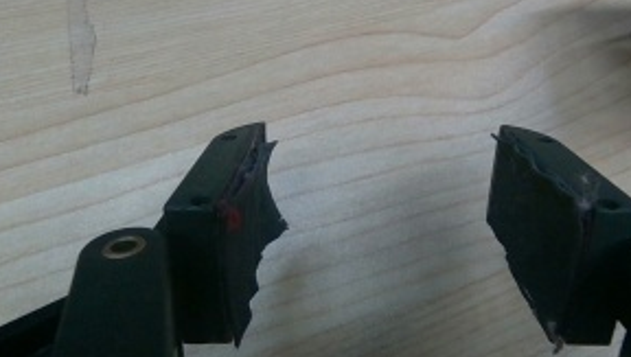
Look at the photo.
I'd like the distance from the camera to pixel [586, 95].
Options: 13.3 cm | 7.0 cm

13.3 cm

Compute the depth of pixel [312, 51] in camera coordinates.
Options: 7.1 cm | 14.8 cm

14.8 cm

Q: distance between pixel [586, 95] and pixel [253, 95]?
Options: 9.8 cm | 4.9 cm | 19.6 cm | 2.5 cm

9.8 cm

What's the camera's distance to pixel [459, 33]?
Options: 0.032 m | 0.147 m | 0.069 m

0.147 m

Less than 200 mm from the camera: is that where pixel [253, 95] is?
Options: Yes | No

Yes

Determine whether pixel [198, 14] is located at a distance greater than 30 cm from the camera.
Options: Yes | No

No

